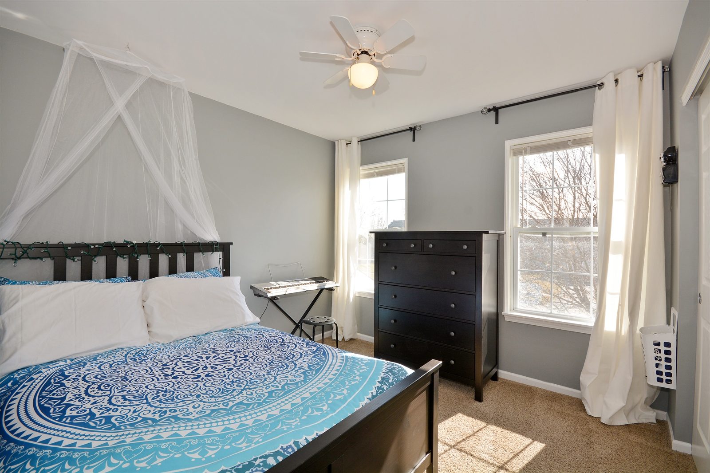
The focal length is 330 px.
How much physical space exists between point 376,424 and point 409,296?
193cm

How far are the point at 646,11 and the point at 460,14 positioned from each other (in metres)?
1.02

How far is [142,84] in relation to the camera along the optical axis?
227cm

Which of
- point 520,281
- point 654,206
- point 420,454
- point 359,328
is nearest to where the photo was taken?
point 420,454

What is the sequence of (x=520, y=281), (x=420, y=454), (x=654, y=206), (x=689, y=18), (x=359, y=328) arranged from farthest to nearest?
1. (x=359, y=328)
2. (x=520, y=281)
3. (x=654, y=206)
4. (x=689, y=18)
5. (x=420, y=454)

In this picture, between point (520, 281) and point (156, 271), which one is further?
point (520, 281)

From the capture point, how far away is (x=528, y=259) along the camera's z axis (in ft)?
9.96

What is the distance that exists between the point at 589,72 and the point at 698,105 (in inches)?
33.0

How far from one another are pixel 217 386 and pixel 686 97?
9.21ft

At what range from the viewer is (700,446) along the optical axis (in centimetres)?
172

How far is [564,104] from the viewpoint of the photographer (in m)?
2.81

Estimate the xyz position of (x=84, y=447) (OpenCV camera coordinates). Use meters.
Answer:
(-0.80, 0.62, 0.98)

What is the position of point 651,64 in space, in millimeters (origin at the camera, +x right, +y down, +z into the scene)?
(2071, -1206, 2330)

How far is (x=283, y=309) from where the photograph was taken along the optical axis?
3.63 meters

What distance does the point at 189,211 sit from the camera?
262cm

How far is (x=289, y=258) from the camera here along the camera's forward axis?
12.6 feet

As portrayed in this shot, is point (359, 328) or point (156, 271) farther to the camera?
point (359, 328)

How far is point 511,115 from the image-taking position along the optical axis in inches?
121

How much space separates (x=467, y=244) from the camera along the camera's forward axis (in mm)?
2750

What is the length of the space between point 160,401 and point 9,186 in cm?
187

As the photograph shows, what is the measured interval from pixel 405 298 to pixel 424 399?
159 centimetres

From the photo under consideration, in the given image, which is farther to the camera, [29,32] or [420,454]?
[29,32]

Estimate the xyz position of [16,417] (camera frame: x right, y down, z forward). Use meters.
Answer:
(-1.18, 0.63, 1.16)
